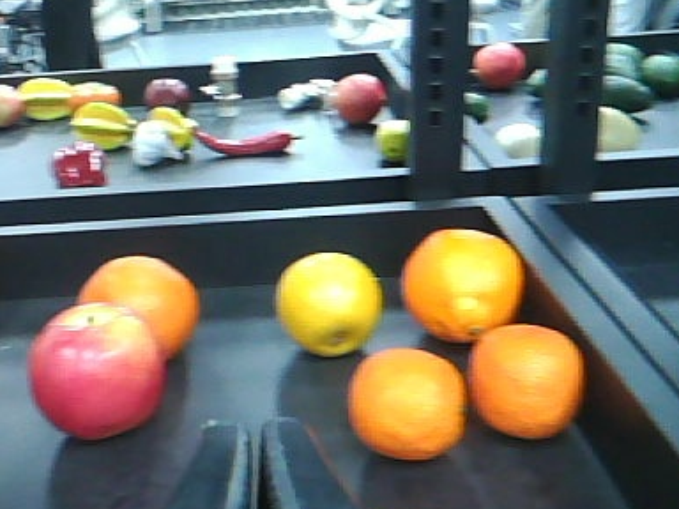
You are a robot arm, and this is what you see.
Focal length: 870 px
From this vantage point, how far off is the spot at [421, 493] in cm? 55.6 centimetres
Could you estimate how far the spot at [101, 212] is from the camera in cm? 92.4 centimetres
How far away from the viewer does the spot at [106, 158] sit in cm? 129.5 centimetres
At what distance from the camera does the spot at [568, 435] appear in cm? 61.2 centimetres
Which has more distance from the camera: the spot at [255, 174] or the spot at [414, 493]? the spot at [255, 174]
What's the distance from my viewpoint to the spot at [160, 101] in cm? 144.9 centimetres
